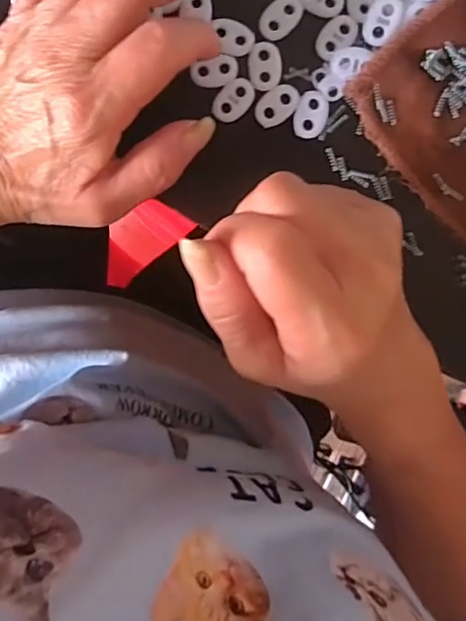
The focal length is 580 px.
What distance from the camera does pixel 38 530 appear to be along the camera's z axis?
21.1cm

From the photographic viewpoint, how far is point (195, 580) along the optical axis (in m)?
0.234

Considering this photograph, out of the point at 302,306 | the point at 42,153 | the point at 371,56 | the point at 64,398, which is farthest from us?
the point at 64,398

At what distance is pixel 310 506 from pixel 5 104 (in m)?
0.225

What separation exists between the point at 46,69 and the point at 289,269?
4.88 inches

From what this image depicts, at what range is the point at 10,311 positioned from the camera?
389 mm

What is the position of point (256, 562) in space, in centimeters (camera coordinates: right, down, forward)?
(0.8, 9.5, 25.1)

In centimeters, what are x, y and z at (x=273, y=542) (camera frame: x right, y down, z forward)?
(1.6, 9.1, 25.9)

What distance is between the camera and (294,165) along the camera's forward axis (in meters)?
0.275

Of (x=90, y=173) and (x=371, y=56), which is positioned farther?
(x=371, y=56)

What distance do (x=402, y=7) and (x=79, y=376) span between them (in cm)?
25.3

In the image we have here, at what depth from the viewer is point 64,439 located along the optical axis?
276mm

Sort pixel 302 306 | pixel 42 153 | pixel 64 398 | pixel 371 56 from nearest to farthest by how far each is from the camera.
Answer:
pixel 302 306 → pixel 42 153 → pixel 371 56 → pixel 64 398

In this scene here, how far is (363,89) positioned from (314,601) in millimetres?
209

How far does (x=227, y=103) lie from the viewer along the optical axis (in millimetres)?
263

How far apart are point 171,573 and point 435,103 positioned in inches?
8.93

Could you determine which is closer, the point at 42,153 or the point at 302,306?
the point at 302,306

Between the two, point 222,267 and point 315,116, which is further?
point 315,116

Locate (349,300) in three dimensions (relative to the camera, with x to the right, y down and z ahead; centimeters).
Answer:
(3.9, -0.5, 19.9)

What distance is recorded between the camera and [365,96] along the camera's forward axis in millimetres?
258

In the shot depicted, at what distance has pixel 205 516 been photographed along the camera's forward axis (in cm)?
25.2

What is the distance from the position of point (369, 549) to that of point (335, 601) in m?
0.052

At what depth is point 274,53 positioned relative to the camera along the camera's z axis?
25.8 cm
